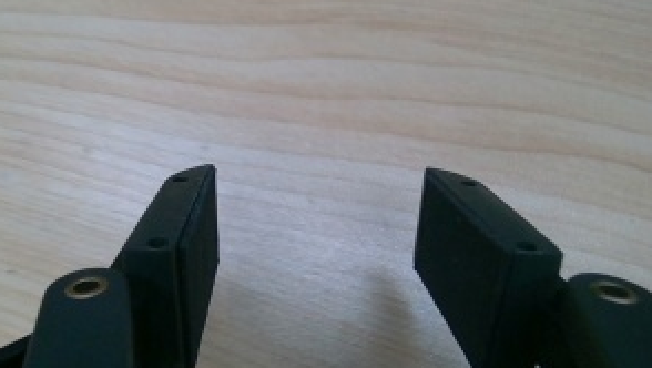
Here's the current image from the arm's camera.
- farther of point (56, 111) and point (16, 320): point (56, 111)
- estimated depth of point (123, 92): 14.3 cm
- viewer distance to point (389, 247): 12.7 cm
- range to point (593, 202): 14.1 cm
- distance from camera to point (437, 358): 11.5 cm
